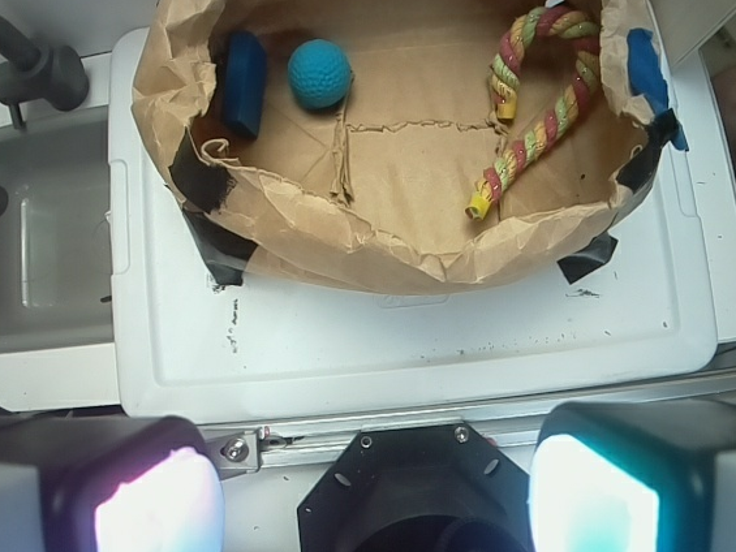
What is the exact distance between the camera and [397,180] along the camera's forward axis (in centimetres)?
29.0

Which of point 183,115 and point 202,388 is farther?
point 202,388

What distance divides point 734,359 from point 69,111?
534mm

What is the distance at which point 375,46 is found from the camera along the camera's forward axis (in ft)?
1.000

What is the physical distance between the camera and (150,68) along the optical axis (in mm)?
197

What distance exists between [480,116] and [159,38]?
20.2cm

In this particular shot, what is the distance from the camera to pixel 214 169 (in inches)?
6.62

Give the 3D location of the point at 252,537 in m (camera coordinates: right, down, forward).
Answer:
(-0.077, 0.173, 0.271)

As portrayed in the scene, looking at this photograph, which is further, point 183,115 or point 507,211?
point 507,211

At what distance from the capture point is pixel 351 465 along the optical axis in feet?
0.813

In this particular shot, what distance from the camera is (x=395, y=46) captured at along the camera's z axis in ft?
0.999

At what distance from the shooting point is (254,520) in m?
0.272

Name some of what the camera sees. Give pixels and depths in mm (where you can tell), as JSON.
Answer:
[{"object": "rope", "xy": [539, 141]}, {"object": "grey sink", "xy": [31, 232]}, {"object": "blue block", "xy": [242, 83], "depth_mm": 273}, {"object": "ball", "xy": [318, 73], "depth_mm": 266}]

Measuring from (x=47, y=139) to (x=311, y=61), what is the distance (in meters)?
0.241

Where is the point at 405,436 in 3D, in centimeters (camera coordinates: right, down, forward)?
(2.3, 9.8, 26.0)

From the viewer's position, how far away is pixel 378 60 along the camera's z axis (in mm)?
303

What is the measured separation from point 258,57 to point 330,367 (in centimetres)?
21.3
